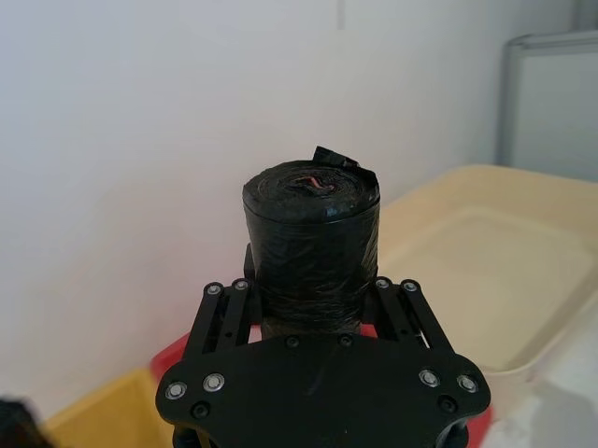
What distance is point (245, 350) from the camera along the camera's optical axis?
0.396 feet

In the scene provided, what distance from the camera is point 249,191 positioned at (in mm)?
146

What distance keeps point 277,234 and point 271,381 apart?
2.08 inches

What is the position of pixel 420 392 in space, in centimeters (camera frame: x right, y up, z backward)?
(3.4, -4.6, -10.1)

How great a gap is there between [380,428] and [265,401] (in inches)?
1.24

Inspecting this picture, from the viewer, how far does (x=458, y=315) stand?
44.6 centimetres

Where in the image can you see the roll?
(311, 233)

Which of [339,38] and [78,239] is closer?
[78,239]

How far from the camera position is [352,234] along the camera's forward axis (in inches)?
5.47

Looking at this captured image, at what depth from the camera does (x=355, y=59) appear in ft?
1.621

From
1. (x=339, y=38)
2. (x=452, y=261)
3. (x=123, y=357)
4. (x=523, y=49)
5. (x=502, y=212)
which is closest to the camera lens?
(x=123, y=357)

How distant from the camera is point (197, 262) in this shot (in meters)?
0.419

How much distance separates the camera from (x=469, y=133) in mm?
755

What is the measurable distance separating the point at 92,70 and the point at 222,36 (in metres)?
0.129

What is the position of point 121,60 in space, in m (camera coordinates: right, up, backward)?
(-0.156, 0.146, -0.321)

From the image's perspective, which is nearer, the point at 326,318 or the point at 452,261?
the point at 326,318

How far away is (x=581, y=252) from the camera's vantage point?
1.790 feet

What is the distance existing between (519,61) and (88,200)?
2.760ft
